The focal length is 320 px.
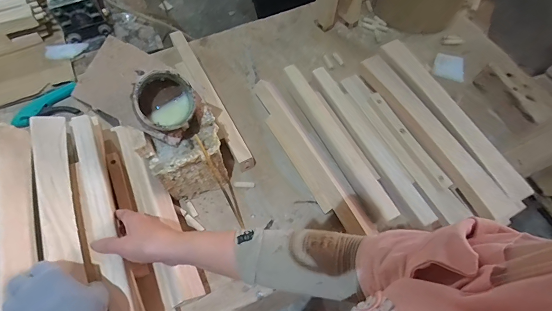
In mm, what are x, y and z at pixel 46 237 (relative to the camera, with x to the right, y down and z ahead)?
(-299, 107, 413)

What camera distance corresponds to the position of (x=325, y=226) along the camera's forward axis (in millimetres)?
572

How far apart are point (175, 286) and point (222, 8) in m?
2.10

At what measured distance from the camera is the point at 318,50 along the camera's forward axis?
77.7 cm

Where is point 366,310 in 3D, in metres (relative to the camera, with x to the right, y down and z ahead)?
(0.071, 0.123, 0.251)

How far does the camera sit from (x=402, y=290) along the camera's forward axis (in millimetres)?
248

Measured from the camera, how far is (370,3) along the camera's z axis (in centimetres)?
84.3

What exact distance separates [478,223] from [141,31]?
850mm

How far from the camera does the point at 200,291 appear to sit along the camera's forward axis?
1.563ft

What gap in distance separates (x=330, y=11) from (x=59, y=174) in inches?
26.30

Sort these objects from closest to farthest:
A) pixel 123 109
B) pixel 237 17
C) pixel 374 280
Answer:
pixel 374 280
pixel 123 109
pixel 237 17

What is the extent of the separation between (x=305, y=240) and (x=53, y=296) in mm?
272

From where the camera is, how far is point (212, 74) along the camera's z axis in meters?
0.74

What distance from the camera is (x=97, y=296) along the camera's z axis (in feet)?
1.15

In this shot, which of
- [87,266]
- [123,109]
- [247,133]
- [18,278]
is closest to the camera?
[18,278]

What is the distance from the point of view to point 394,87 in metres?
0.63

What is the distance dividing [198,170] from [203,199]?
3.94 inches

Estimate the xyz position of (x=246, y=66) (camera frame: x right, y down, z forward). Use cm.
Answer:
(-7.1, -21.1, 75.5)

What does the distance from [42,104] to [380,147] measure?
28.14 inches

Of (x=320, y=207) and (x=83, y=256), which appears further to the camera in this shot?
(x=320, y=207)

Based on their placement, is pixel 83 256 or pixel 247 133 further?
pixel 247 133

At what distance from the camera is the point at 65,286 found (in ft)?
1.11

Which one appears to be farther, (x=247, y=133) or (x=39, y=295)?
(x=247, y=133)
